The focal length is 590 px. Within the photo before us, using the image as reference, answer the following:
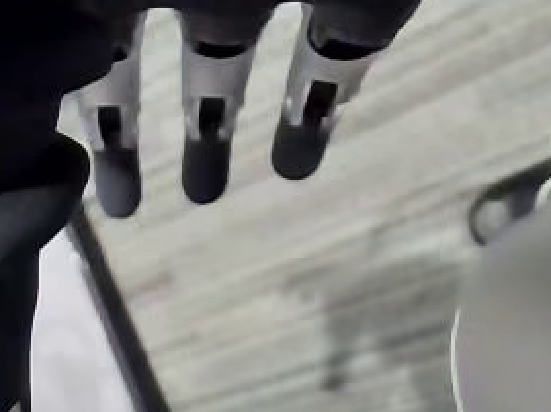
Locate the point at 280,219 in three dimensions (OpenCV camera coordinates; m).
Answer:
(0.004, 0.012, 0.593)

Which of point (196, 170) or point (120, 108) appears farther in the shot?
point (196, 170)

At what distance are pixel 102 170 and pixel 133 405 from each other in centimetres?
48.7

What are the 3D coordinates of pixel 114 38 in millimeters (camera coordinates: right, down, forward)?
(-21, -22, 77)

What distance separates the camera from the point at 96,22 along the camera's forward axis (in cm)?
6.3

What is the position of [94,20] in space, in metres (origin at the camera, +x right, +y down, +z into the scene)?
(-0.019, -0.020, 0.063)

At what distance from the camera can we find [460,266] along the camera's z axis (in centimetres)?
54.8

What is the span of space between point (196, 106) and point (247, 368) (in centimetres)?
49.0

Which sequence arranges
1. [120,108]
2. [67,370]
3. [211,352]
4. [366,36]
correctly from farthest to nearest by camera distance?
[211,352] > [67,370] > [120,108] > [366,36]

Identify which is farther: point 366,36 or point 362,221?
point 362,221

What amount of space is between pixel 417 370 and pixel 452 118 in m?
0.23

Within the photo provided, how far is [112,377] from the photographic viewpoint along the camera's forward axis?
1.909ft

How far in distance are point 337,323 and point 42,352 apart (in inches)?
10.96

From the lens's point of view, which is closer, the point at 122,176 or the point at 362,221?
the point at 122,176

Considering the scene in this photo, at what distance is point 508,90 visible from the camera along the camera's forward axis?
0.53 metres

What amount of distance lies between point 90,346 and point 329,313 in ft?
0.78

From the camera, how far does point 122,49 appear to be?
4.65 inches

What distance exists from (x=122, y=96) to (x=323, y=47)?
5.1cm

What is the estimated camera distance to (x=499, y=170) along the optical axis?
53.8 cm

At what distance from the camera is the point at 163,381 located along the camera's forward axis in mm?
636

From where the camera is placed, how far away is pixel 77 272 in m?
0.60

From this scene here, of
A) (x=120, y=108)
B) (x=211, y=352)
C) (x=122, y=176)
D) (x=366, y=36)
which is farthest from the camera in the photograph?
(x=211, y=352)

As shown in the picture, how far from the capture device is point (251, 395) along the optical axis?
60.6 centimetres
